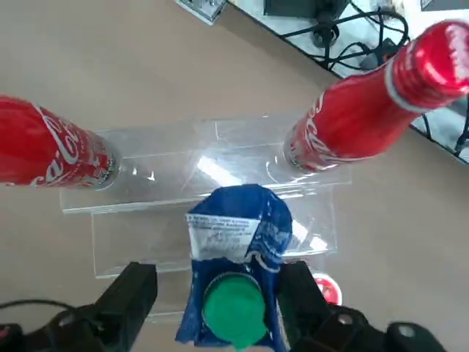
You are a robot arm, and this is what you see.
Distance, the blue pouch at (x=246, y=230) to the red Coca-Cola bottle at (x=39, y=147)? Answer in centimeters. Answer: 12.3 centimeters
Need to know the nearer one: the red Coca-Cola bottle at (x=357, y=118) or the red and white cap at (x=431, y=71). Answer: the red and white cap
